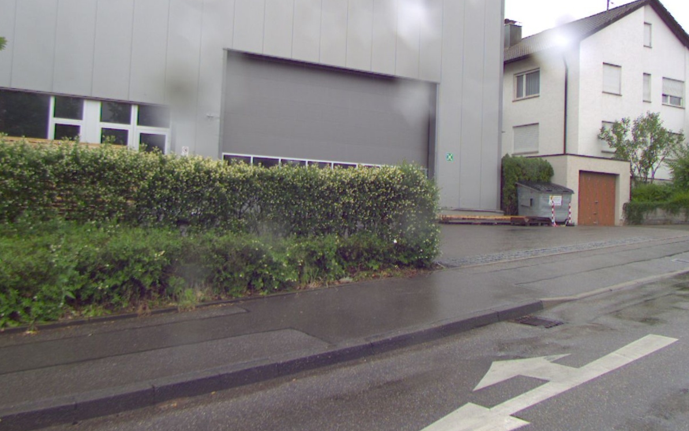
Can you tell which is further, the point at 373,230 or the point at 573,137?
the point at 573,137

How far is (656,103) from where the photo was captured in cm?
2947

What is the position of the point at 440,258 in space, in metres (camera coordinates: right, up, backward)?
(1.66, -0.70, -10.09)

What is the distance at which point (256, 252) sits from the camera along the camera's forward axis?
698 cm

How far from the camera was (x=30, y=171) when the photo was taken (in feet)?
22.1

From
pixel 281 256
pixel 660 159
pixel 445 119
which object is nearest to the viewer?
pixel 281 256

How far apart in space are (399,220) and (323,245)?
6.03 ft

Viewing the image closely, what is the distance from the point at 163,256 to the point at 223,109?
37.9 ft

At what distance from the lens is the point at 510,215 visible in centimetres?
2112

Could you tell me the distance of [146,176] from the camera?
23.7 feet

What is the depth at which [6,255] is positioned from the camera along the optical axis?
5522 millimetres

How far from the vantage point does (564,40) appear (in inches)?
1057

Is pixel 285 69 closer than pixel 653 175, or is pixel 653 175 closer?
pixel 285 69

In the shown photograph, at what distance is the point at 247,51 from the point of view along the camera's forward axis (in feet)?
57.6

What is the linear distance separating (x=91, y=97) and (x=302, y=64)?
22.2 ft

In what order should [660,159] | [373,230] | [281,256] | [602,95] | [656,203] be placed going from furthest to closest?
[602,95], [660,159], [656,203], [373,230], [281,256]

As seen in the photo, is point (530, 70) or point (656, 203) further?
point (530, 70)

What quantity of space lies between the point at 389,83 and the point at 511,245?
32.0 feet

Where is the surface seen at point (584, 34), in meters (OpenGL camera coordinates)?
(11.11, 8.07, -26.46)

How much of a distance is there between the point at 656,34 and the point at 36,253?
104 ft

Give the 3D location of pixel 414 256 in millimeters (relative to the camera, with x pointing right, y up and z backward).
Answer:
(1085, -604, -9005)

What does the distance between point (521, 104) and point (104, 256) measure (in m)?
27.4

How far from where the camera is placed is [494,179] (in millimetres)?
22285
